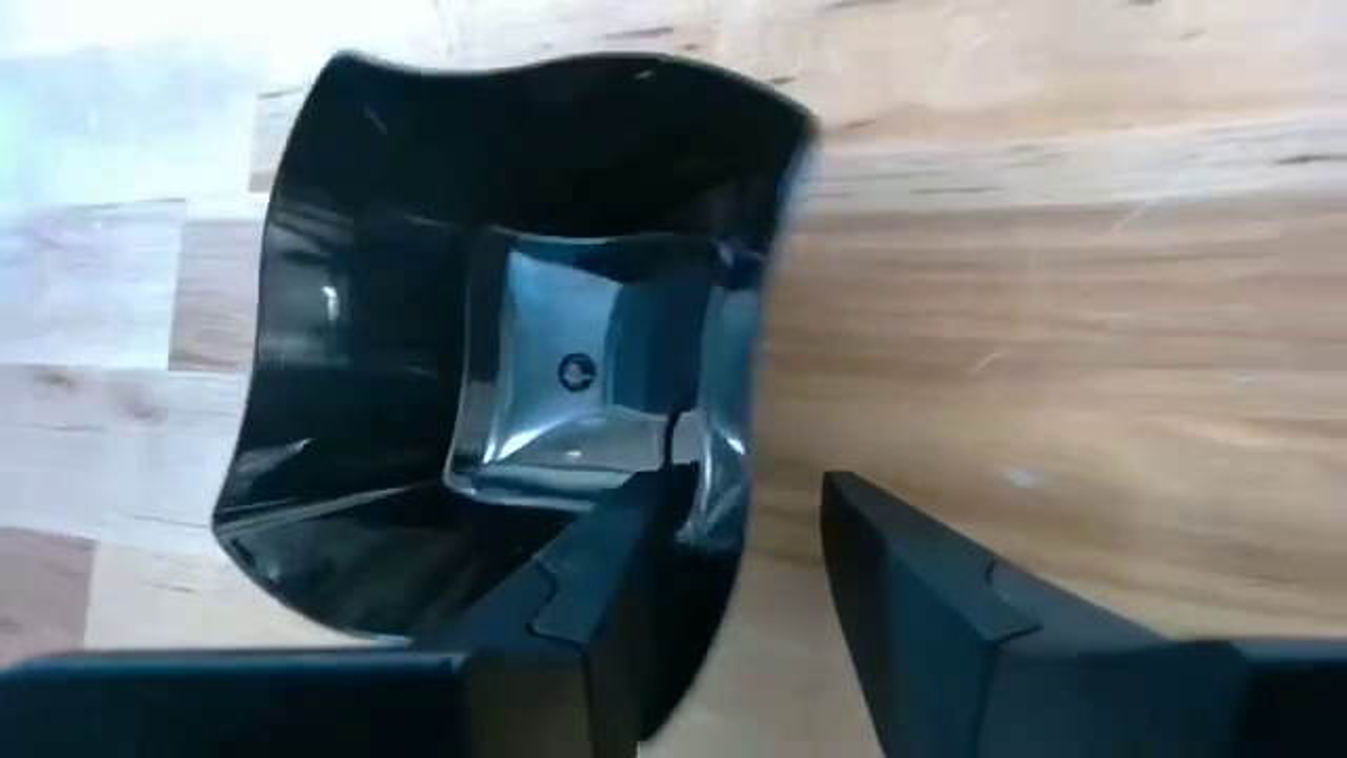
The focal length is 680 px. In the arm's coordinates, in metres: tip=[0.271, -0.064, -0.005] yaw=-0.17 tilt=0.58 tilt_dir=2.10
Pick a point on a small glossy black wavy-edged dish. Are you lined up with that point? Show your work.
Small glossy black wavy-edged dish: at (527, 211)
Where the gripper would land: (773, 487)
Gap right in the picture ≈ -0.047 m
Gap up in the picture ≈ 0.053 m
Picture right, in the arm's axes = (cos(yaw), sin(yaw)) = (cos(-0.17), sin(-0.17)) = (0.986, -0.169)
Picture up, in the arm's axes = (-sin(yaw), cos(yaw)) = (0.169, 0.986)
Move = gap right * picture right + gap up * picture up = -0.047 * (0.986, -0.169) + 0.053 * (0.169, 0.986) = (-0.037, 0.060) m
Goal = tip + move = (0.271, -0.064) + (-0.037, 0.060) = (0.234, -0.004) m
Distance to move = sqrt((-0.037)^2 + 0.060^2) = 0.070 m
Lined up (within 0.02 m)? 0.070 >= 0.02, so no
